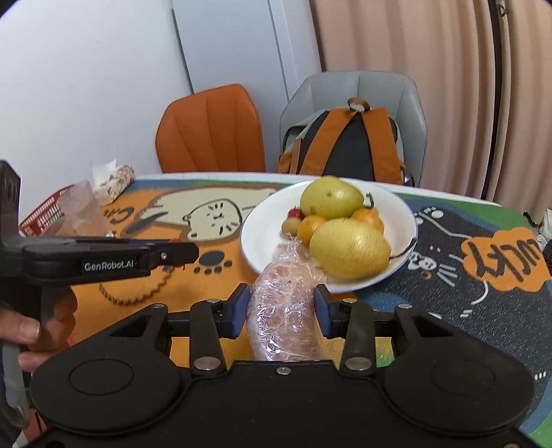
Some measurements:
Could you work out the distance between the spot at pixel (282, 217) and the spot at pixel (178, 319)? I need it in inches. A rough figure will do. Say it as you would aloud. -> eleven inches
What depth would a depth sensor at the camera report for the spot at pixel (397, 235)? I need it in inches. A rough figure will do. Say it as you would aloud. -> eleven inches
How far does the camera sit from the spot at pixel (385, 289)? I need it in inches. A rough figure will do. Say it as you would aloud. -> ten inches
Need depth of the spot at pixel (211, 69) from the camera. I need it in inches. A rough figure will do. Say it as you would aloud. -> thirty-nine inches
